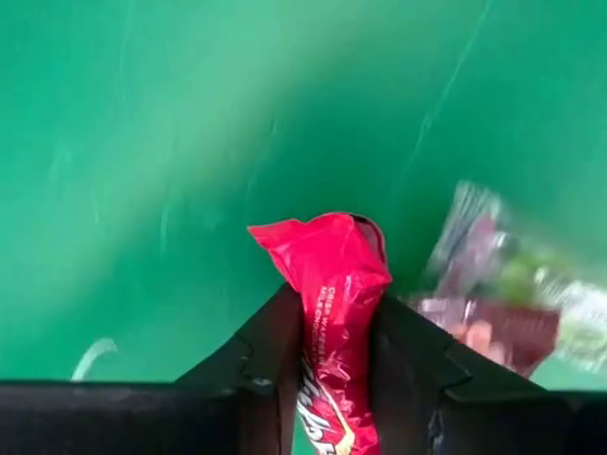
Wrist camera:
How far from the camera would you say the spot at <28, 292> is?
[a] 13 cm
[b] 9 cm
a
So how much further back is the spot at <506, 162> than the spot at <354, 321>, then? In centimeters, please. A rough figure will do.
3 cm
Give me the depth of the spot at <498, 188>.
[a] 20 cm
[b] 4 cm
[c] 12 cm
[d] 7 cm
c
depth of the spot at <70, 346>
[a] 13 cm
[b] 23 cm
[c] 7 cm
a
